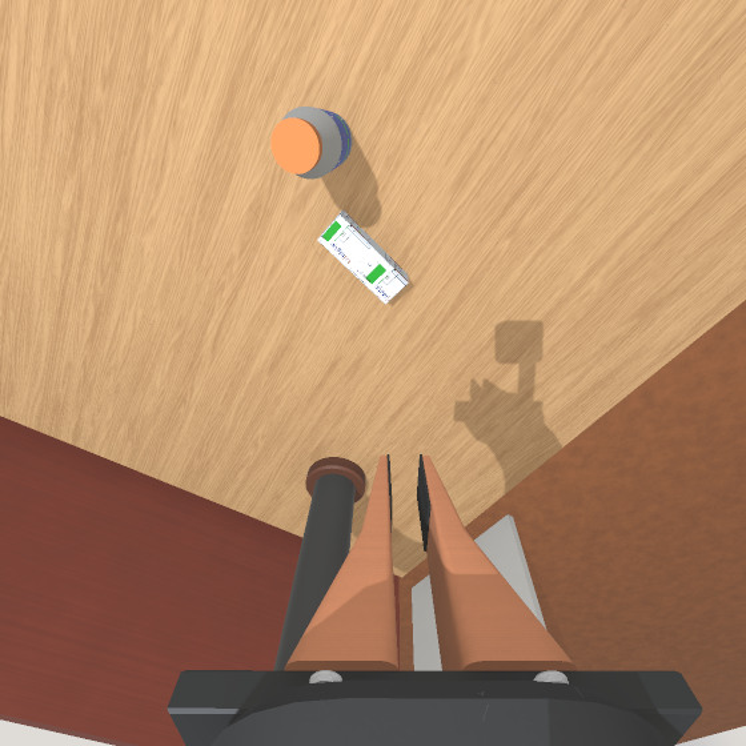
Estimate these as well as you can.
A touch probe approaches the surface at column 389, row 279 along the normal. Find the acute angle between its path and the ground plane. 89 degrees
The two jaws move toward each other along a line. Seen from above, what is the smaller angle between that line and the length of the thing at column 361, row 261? 44 degrees
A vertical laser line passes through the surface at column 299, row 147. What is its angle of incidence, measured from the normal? 0 degrees
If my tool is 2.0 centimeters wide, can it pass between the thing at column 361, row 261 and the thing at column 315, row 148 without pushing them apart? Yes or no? yes
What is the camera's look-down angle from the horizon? 57 degrees
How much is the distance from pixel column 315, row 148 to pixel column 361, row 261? 15.0 centimeters
